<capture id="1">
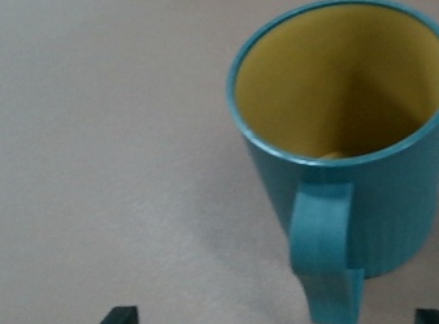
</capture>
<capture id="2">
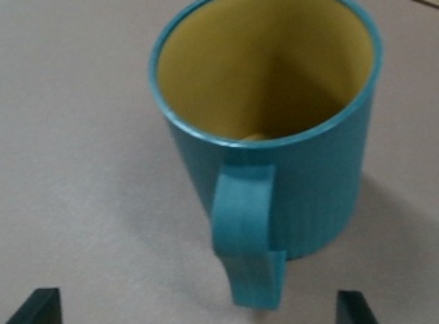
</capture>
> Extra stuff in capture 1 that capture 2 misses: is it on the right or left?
Left.
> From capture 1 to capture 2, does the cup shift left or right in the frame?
Left.
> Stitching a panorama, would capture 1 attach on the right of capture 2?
No.
